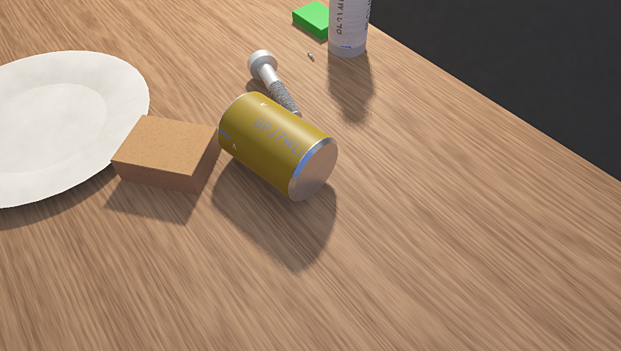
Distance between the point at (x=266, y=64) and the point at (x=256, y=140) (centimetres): 16.9
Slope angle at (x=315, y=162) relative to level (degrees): 90
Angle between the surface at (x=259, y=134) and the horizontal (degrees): 33
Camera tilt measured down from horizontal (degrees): 52
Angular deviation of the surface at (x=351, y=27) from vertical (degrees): 0
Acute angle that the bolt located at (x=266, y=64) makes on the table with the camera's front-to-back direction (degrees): 24
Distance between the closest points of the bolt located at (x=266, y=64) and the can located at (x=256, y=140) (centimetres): 1.2
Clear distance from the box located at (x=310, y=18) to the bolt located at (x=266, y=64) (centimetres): 9.4
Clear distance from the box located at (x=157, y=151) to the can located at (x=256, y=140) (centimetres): 0.9
